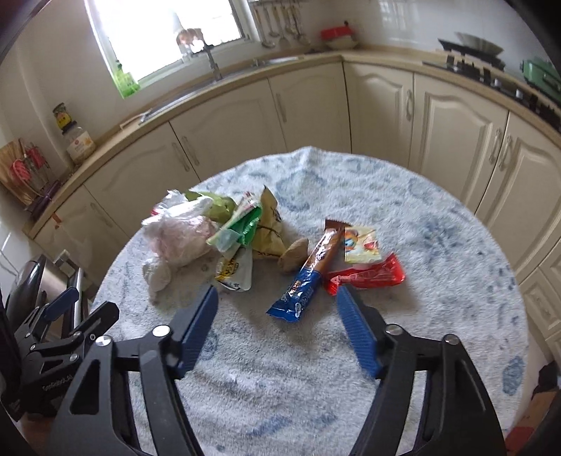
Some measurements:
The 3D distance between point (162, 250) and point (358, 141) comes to 115 cm.
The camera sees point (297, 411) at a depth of 12 cm.
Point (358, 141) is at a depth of 107 cm.
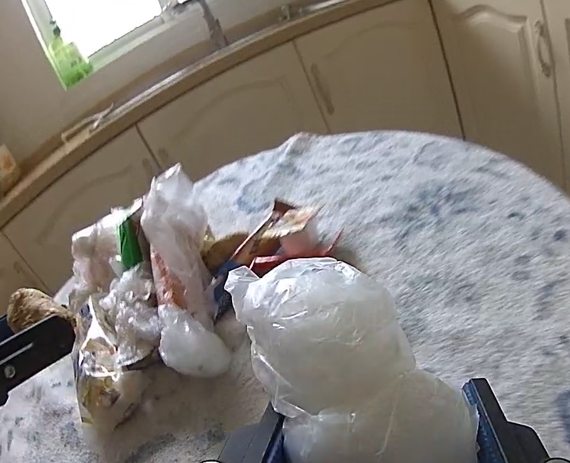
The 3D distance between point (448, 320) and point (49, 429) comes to 29 cm.
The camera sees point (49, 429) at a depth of 26 cm.
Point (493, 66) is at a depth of 95 cm.
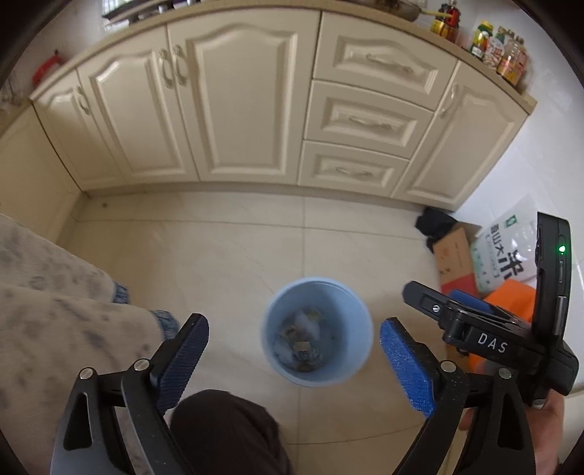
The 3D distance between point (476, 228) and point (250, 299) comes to 95 cm.
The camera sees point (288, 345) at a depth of 63 cm.
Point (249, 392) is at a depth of 61 cm.
